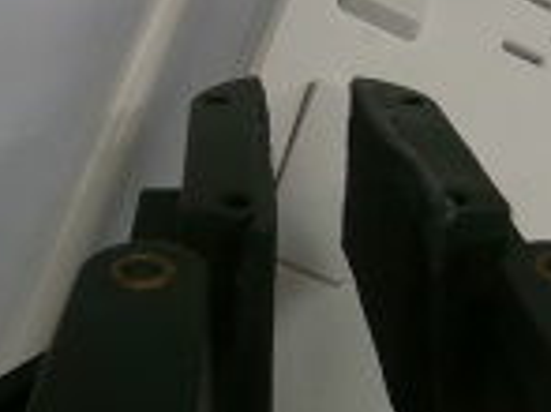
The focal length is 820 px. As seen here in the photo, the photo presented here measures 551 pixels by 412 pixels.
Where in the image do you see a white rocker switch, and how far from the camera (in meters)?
(309, 181), 0.105 meters

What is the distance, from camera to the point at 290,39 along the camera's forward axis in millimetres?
129

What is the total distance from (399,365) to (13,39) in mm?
91

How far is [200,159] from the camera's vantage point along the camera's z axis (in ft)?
0.28

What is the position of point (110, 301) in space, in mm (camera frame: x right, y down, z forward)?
(-14, 8, 70)

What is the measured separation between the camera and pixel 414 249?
0.08 m

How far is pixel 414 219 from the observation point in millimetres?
81

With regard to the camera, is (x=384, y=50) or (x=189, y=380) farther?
(x=384, y=50)

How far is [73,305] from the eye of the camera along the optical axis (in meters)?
0.07

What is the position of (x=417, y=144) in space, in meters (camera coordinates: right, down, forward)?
(0.015, -0.007, 0.086)

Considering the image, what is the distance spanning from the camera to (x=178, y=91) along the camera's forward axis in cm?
14.7

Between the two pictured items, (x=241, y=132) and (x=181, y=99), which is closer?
(x=241, y=132)

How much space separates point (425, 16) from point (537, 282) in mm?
75

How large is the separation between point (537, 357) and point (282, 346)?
0.04 m

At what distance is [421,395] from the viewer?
3.27 inches

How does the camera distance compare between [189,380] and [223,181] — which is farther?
[223,181]

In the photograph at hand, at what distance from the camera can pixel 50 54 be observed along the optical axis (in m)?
0.14

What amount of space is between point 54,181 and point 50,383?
0.08m
